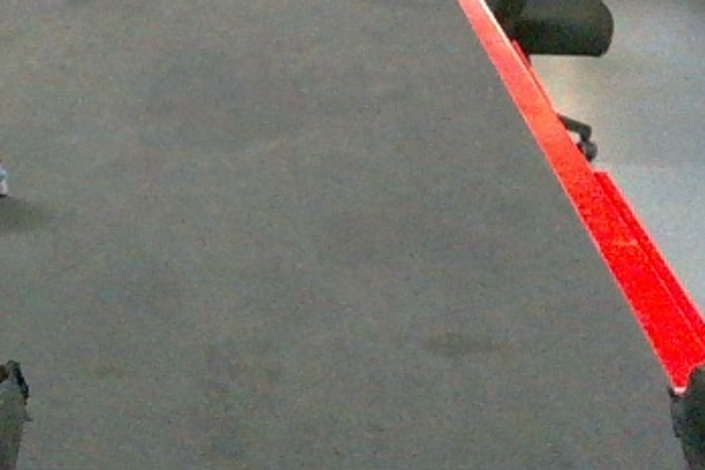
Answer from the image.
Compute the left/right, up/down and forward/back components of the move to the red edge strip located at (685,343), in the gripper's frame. Right by 20.4 cm, down by 21.0 cm, forward by 26.2 cm.
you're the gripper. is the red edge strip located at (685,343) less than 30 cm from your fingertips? Nope.
